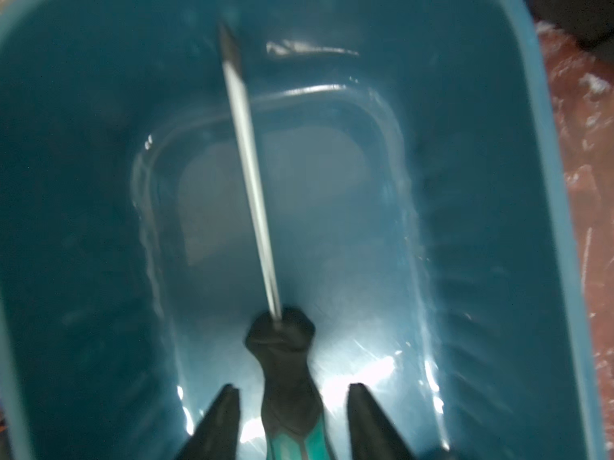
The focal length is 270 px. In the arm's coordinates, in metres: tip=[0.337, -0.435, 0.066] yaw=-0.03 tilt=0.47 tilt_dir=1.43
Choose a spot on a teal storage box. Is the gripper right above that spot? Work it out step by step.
Teal storage box: at (74, 210)
Where the gripper would land: (290, 366)
Gap right in the image: about -0.082 m
Gap up in the image: about 0.062 m
Image right, in the arm's axes = (cos(yaw), sin(yaw)) = (cos(-0.03), sin(-0.03)) = (1.000, -0.030)
Image up, in the arm's axes = (-sin(yaw), cos(yaw)) = (0.030, 1.000)
Move = gap right * image right + gap up * image up = -0.082 * (1.000, -0.030) + 0.062 * (0.030, 1.000) = (-0.080, 0.064) m
Target = tip + move = (0.337, -0.435) + (-0.080, 0.064) = (0.257, -0.371) m
Length of the move = sqrt((-0.080)^2 + 0.064^2) = 0.102 m
Lined up (within 0.02 m)? 0.102 >= 0.02, so no
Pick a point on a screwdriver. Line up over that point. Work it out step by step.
Screwdriver: at (254, 200)
Where the gripper would land: (290, 366)
Gap right in the image: about -0.016 m
Gap up in the image: about 0.069 m
Image right, in the arm's axes = (cos(yaw), sin(yaw)) = (cos(-0.03), sin(-0.03)) = (1.000, -0.030)
Image up, in the arm's axes = (-sin(yaw), cos(yaw)) = (0.030, 1.000)
Move = gap right * image right + gap up * image up = -0.016 * (1.000, -0.030) + 0.069 * (0.030, 1.000) = (-0.014, 0.069) m
Target = tip + move = (0.337, -0.435) + (-0.014, 0.069) = (0.323, -0.366) m
Length of the move = sqrt((-0.014)^2 + 0.069^2) = 0.070 m
Already lined up (within 0.02 m)? 0.070 >= 0.02, so no
